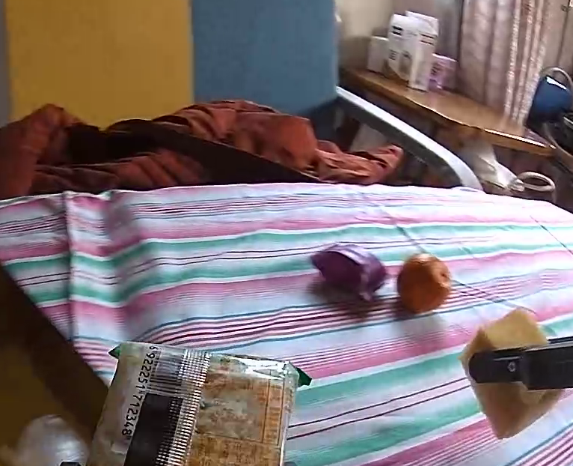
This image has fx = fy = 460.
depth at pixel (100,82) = 88 cm
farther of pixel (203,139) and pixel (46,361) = Pixel (203,139)
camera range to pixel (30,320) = 24 cm
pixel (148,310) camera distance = 32 cm
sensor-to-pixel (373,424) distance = 27 cm
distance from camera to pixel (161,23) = 90 cm
